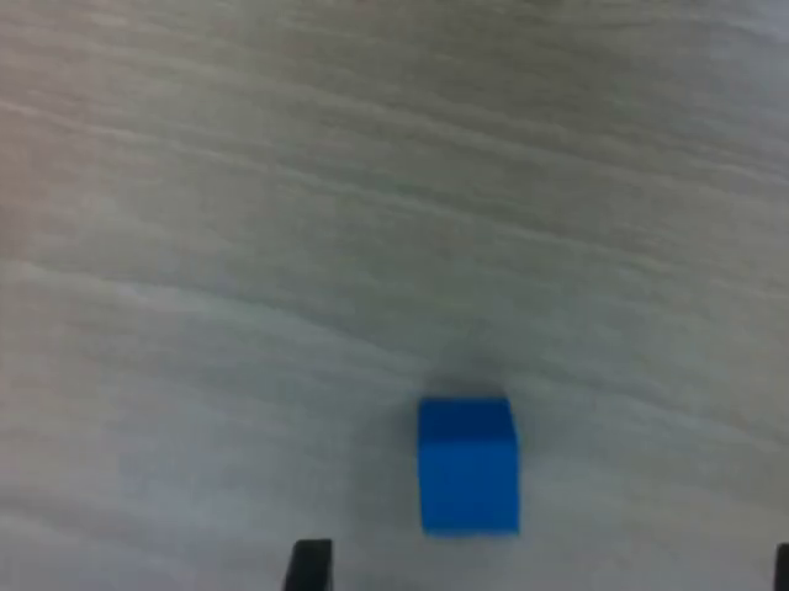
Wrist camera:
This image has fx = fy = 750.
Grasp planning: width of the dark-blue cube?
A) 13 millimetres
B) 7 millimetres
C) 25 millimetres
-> C
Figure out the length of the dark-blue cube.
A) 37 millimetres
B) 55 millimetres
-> A
